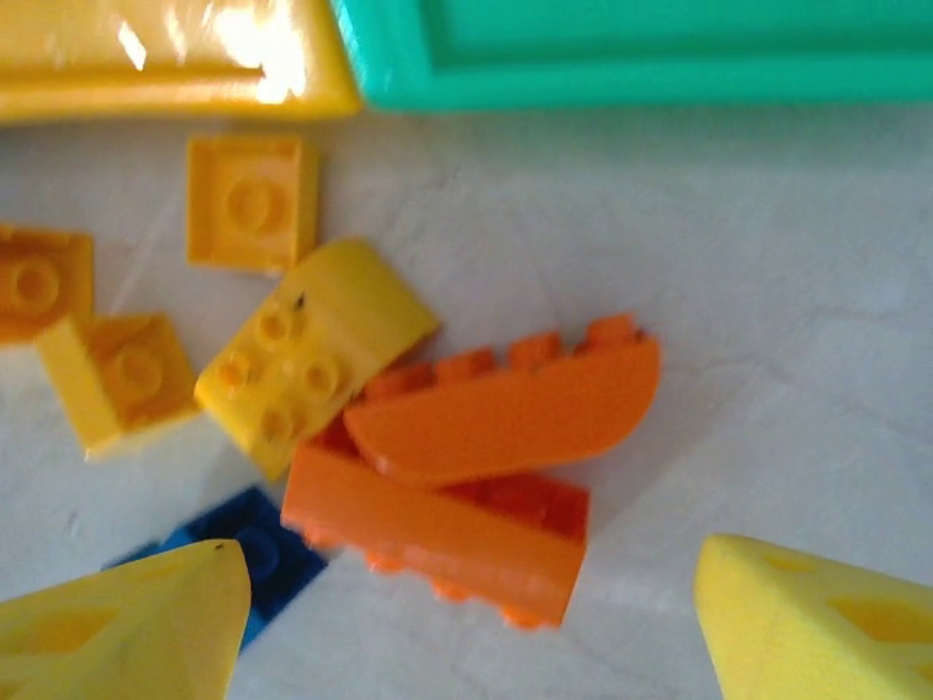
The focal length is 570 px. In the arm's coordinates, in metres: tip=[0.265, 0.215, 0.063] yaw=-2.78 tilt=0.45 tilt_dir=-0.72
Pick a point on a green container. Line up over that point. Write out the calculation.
Green container: at (423, 54)
Going straight down, the gripper lands at: (492, 522)
Error right in the picture ≈ -0.008 m
Error up in the picture ≈ 0.085 m
Picture right, in the arm's axes = (cos(yaw), sin(yaw)) = (cos(-2.78), sin(-2.78)) = (-0.935, -0.354)
Picture up, in the arm's axes = (-sin(yaw), cos(yaw)) = (0.354, -0.935)
Move = error right × picture right + error up × picture up = -0.008 × (-0.935, -0.354) + 0.085 × (0.354, -0.935) = (0.038, -0.077) m
Target = tip + move = (0.265, 0.215) + (0.038, -0.077) = (0.303, 0.138) m
Length of the move = √(0.038² + (-0.077)²) = 0.086 m
Lined up before the move (within 0.02 m)? 0.086 ≥ 0.02, so no
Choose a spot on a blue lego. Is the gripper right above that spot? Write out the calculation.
Blue lego: at (283, 565)
Going straight down, the gripper lands at: (492, 522)
Error right in the picture ≈ -0.062 m
Error up in the picture ≈ -0.025 m
Picture right, in the arm's axes = (cos(yaw), sin(yaw)) = (cos(-2.78), sin(-2.78)) = (-0.935, -0.354)
Picture up, in the arm's axes = (-sin(yaw), cos(yaw)) = (0.354, -0.935)
Move = error right × picture right + error up × picture up = -0.062 × (-0.935, -0.354) + (-0.025) × (0.354, -0.935) = (0.049, 0.045) m
Target = tip + move = (0.265, 0.215) + (0.049, 0.045) = (0.314, 0.260) m
Length of the move = √(0.049² + 0.045²) = 0.067 m
Lined up (within 0.02 m)? 0.067 ≥ 0.02, so no
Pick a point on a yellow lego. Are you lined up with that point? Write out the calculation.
Yellow lego: at (341, 317)
Going straight down, the gripper lands at: (492, 522)
Error right in the picture ≈ -0.037 m
Error up in the picture ≈ 0.041 m
Picture right, in the arm's axes = (cos(yaw), sin(yaw)) = (cos(-2.78), sin(-2.78)) = (-0.935, -0.354)
Picture up, in the arm's axes = (-sin(yaw), cos(yaw)) = (0.354, -0.935)
Move = error right × picture right + error up × picture up = -0.037 × (-0.935, -0.354) + 0.041 × (0.354, -0.935) = (0.049, -0.025) m
Target = tip + move = (0.265, 0.215) + (0.049, -0.025) = (0.314, 0.190) m
Length of the move = √(0.049² + (-0.025)²) = 0.055 m
Lined up (within 0.02 m)? 0.055 ≥ 0.02, so no
